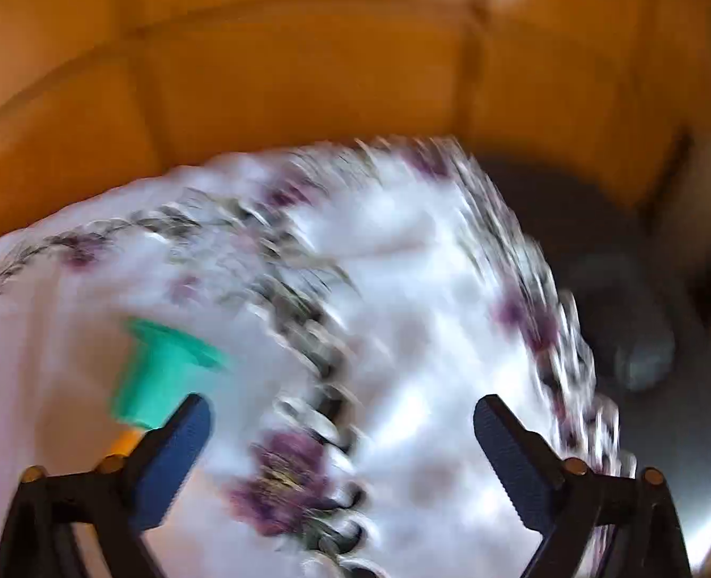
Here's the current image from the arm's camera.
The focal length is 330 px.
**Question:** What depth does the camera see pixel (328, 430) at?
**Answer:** Looking through the camera, pixel (328, 430) is about 16.0 centimetres away.

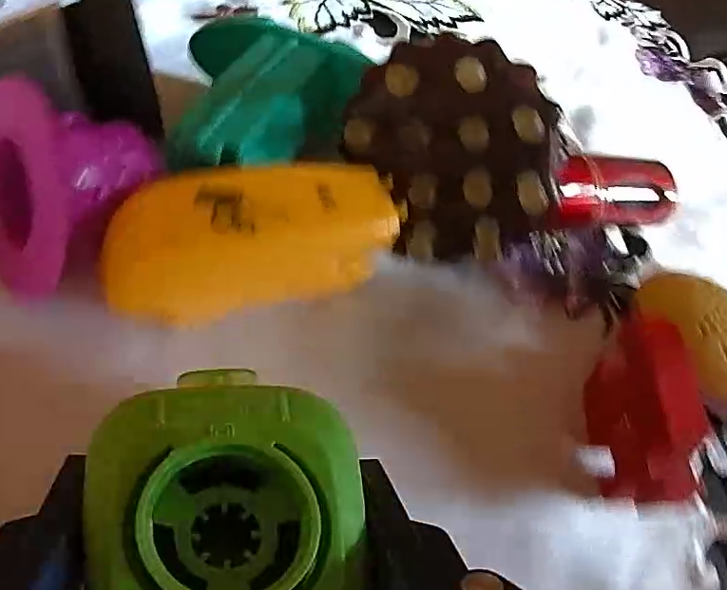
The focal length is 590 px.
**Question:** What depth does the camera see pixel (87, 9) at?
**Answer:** Looking through the camera, pixel (87, 9) is about 12.8 centimetres away.

